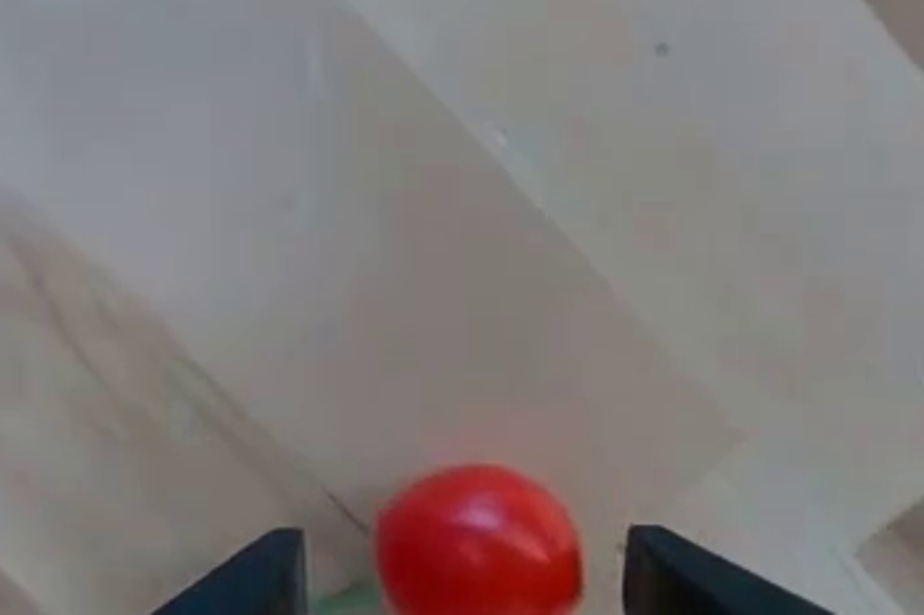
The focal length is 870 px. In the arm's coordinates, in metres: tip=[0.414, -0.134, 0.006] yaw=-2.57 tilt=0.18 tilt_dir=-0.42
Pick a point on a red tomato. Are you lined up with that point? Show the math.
Red tomato: at (475, 536)
Where the gripper would land: (478, 565)
Error right in the image ≈ -0.001 m
Error up in the image ≈ 0.006 m
Image right, in the arm's axes = (cos(yaw), sin(yaw)) = (cos(-2.57), sin(-2.57)) = (-0.841, -0.541)
Image up, in the arm's axes = (-sin(yaw), cos(yaw)) = (0.541, -0.841)
Move = error right × image right + error up × image up = -0.001 × (-0.841, -0.541) + 0.006 × (0.541, -0.841) = (0.004, -0.005) m
Target = tip + move = (0.414, -0.134) + (0.004, -0.005) = (0.418, -0.139) m
Distance to move = √(0.004² + (-0.005)²) = 0.006 m
Lined up (within 0.02 m)? 0.006 < 0.02, so yes
